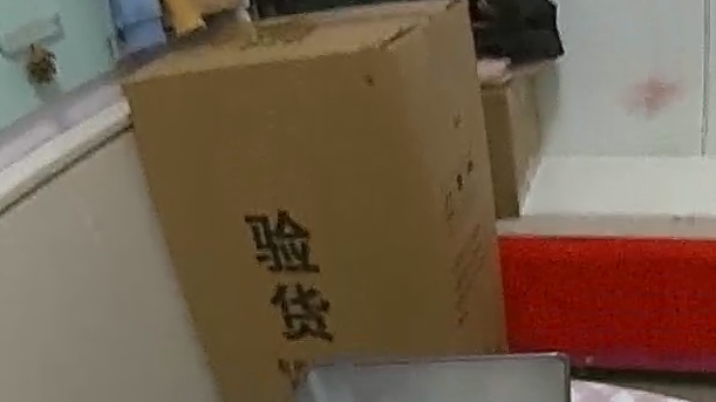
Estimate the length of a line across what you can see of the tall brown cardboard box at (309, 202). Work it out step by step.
True span ≈ 55.0 cm
Endpoints: (163, 241), (490, 155)
Span in the image = √((490 - 163)² + (241 - 155)²) = 338 px
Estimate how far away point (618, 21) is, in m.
1.43
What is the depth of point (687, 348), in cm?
138.7
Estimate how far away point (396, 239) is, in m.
0.99
